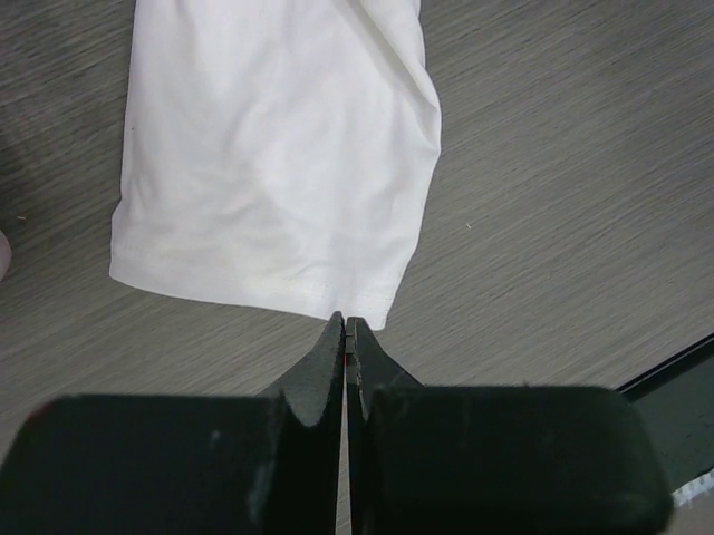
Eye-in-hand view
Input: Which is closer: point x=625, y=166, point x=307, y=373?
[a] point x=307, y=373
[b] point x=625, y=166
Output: a
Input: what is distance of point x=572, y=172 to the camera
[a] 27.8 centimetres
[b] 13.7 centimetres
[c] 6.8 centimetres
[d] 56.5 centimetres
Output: a
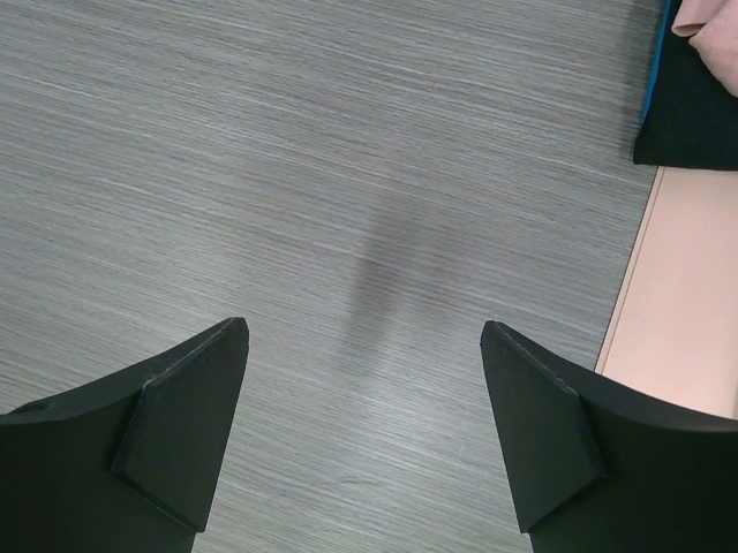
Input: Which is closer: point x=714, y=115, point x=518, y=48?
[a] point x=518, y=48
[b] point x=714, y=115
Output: b
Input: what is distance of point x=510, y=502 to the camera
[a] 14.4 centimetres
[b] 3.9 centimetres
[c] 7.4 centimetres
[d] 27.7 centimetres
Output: d
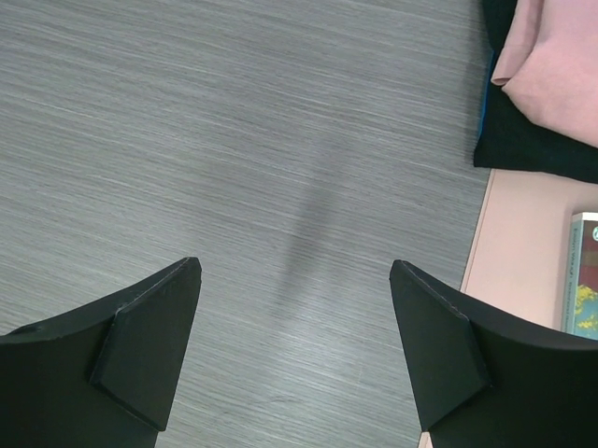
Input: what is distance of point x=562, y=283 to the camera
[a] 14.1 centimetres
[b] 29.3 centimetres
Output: b
